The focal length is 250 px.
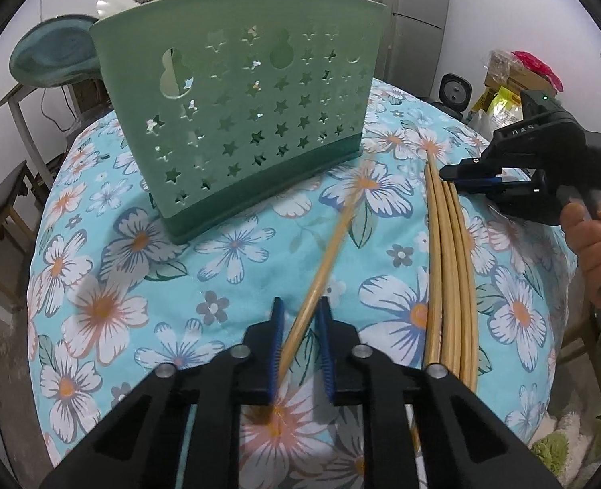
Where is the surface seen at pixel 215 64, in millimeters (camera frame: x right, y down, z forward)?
(-42, -88, 91)

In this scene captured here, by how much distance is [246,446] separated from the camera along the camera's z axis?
0.080 meters

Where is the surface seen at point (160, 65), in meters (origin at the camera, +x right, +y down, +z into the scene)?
(-0.062, -0.080, 0.074)

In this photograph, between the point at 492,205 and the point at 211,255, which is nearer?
the point at 211,255

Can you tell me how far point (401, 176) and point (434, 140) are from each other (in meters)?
0.106

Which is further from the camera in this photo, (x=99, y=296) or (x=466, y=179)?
(x=466, y=179)

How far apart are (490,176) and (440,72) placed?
2380mm

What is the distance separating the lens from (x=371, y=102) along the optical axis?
281 mm

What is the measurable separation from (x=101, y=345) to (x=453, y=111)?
1.984m

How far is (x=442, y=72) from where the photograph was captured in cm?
157.9

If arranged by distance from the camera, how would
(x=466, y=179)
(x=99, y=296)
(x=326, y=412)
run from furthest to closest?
(x=466, y=179)
(x=99, y=296)
(x=326, y=412)

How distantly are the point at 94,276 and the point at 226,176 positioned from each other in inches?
4.60

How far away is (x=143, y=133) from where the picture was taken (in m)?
0.093

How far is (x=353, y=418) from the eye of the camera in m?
0.088

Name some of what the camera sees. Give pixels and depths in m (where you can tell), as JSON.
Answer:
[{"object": "teal cushioned seat", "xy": [51, 49]}, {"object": "green utensil holder", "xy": [239, 110], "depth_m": 0.121}, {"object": "flower-print tablecloth", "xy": [111, 310], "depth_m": 0.113}]

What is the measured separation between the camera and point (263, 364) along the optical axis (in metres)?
0.077

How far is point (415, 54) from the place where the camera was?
1402 millimetres

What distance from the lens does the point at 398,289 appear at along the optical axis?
130mm
